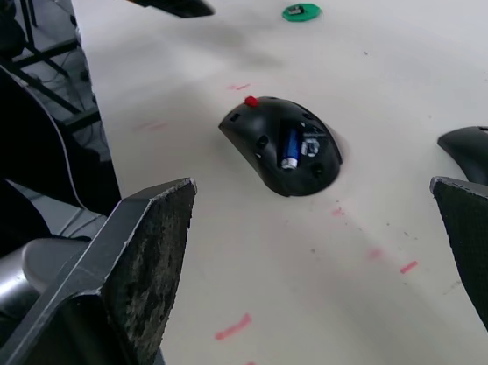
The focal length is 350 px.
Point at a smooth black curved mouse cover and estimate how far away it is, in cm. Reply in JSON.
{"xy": [258, 126], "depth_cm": 25.0}
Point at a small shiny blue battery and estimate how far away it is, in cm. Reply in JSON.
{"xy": [291, 157], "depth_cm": 23.4}
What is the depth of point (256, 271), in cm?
20.0
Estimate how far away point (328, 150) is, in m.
0.237
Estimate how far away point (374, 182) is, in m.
0.236
